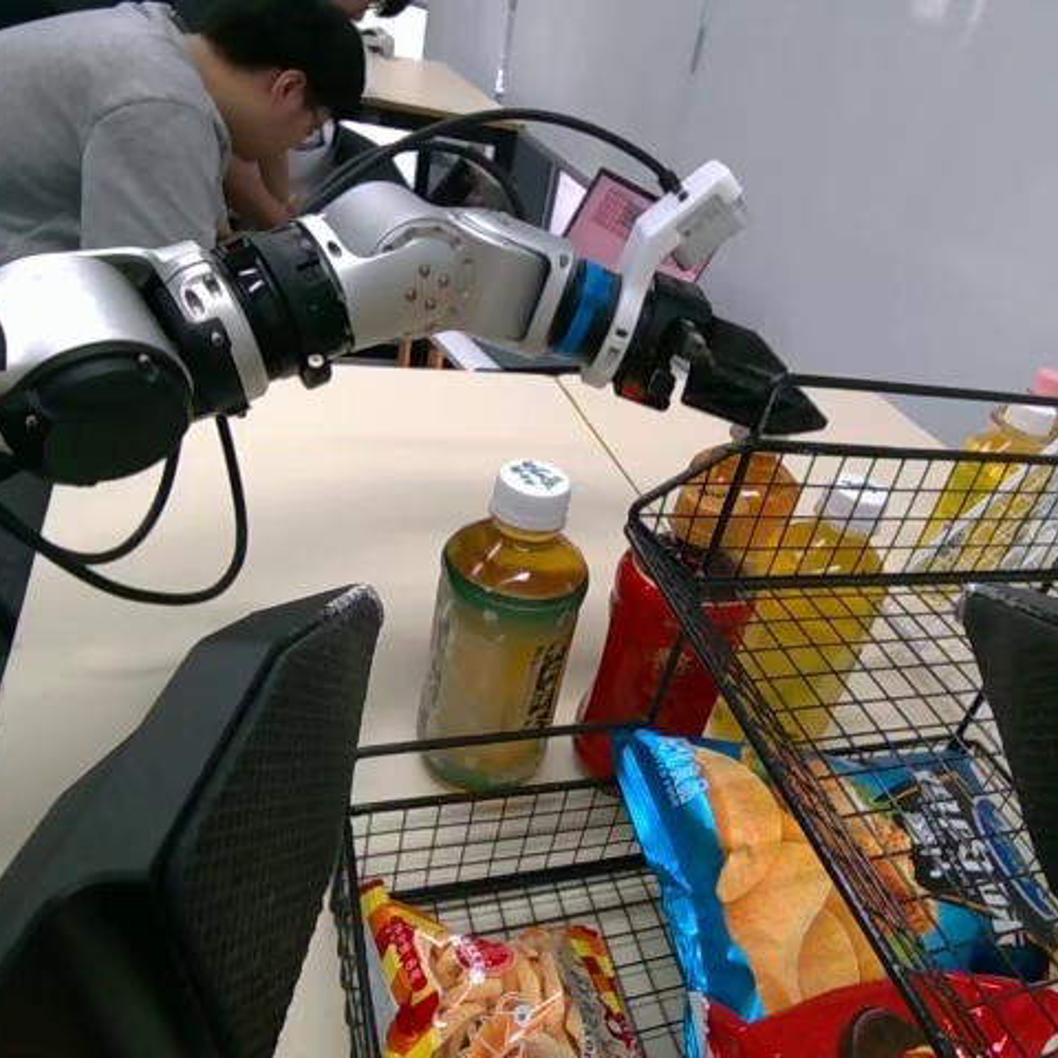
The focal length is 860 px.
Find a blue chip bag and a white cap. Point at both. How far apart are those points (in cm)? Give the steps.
Blue chip bag: at (765, 935), depth ≈ 27.0 cm
White cap: at (530, 501), depth ≈ 31.7 cm
Difference in the image plane ≈ 15.9 cm
Depth difference = 31.7 − 27.0 = 4.7 cm
Total distance = √(difference in the image plane² + depth difference²) = √(15.9² + 4.7²) = 16.6 cm
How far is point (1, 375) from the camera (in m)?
0.259
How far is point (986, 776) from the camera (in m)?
0.373
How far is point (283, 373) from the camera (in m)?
0.343
